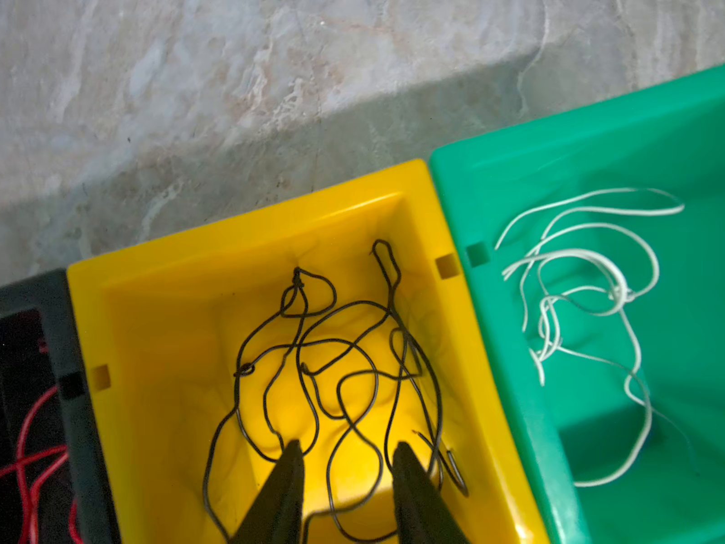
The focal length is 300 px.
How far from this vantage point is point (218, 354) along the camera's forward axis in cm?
15.5

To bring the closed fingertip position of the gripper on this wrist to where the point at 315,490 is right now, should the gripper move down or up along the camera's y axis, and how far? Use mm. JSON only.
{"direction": "down", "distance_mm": 55}

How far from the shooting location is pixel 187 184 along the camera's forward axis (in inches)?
6.87

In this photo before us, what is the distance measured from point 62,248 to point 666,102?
0.922ft

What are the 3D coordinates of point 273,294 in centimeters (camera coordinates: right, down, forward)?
(-5.0, 1.2, 16.6)

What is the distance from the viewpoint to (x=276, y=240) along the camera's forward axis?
0.098m

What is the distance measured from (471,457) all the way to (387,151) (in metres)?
0.150

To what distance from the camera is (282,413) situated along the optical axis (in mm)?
161

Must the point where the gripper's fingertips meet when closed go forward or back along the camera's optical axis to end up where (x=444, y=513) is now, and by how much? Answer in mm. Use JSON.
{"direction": "back", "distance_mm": 28}

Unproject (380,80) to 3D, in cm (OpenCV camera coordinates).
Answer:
(1.0, -10.8, 18.8)

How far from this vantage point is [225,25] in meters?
0.186

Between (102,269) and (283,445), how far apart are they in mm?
117

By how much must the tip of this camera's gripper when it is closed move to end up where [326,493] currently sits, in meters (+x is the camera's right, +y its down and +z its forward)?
(-0.014, 0.056, 0.066)

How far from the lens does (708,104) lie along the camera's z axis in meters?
0.109

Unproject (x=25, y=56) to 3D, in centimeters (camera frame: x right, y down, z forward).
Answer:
(-20.4, -12.2, 17.7)

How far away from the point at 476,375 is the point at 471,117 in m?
0.151

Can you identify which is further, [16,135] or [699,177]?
[16,135]

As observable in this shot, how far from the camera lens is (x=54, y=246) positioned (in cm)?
16.7

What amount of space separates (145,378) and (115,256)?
0.039 m

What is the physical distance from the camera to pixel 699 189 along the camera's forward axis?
130 mm

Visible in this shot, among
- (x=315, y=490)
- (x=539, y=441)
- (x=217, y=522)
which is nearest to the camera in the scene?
(x=539, y=441)

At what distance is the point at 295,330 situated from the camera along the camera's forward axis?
16.6 cm

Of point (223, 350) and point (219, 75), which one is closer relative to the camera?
point (223, 350)

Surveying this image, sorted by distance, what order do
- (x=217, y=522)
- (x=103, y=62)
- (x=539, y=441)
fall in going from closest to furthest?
(x=539, y=441) < (x=217, y=522) < (x=103, y=62)

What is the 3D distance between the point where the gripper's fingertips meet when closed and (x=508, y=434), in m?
0.051

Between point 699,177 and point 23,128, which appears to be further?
point 23,128

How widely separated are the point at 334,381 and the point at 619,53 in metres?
0.251
